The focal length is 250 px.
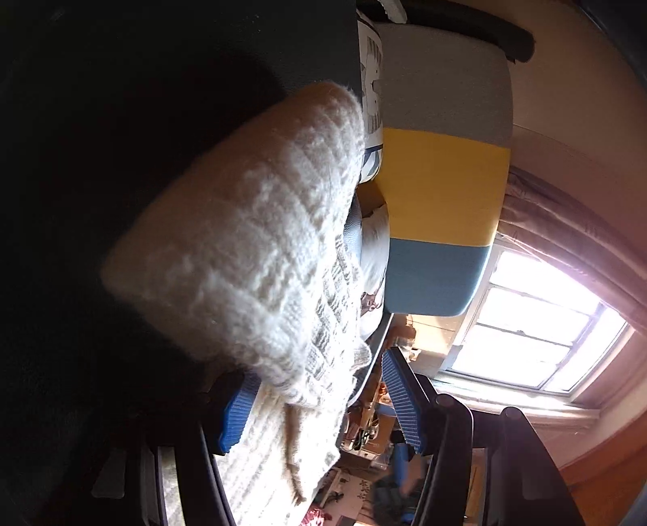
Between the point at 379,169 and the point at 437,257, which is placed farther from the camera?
the point at 437,257

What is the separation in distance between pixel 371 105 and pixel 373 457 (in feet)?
8.78

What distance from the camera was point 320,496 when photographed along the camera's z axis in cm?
206.0

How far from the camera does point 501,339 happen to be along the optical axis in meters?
1.34

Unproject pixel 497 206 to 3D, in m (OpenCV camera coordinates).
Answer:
(0.622, -0.276, 0.699)

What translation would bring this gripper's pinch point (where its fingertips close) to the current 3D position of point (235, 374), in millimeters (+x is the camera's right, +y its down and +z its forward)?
(-36, 3, -35)

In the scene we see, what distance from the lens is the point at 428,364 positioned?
5.427ft

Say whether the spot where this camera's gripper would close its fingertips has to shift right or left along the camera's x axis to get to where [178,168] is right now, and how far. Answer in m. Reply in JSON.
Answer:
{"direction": "left", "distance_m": 0.055}

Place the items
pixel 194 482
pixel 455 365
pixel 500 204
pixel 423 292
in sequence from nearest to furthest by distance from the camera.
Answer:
1. pixel 194 482
2. pixel 500 204
3. pixel 423 292
4. pixel 455 365

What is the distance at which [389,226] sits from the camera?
2.602 ft

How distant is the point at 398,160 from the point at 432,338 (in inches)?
47.24

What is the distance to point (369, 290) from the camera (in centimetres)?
78.2

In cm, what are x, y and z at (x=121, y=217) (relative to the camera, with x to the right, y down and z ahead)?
(-6.7, -2.2, 6.0)

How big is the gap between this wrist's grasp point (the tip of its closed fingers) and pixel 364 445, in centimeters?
240.9

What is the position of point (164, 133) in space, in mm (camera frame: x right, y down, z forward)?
(-57, -54, 64)

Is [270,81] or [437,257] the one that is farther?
[437,257]

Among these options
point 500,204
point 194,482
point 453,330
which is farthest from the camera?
point 453,330

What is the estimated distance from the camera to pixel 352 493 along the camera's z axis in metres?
2.17

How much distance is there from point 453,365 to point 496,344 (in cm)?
40.6

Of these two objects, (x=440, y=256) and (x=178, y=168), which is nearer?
(x=178, y=168)

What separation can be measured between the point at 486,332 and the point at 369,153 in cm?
143.5

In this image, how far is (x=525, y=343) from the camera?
1255 mm

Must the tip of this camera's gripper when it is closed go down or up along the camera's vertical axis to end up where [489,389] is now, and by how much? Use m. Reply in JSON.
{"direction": "down", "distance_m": 0.790}

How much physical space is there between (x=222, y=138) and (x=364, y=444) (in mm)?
2291

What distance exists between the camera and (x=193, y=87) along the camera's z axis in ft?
0.21

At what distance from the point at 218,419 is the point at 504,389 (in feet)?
7.31

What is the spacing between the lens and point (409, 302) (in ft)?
3.39
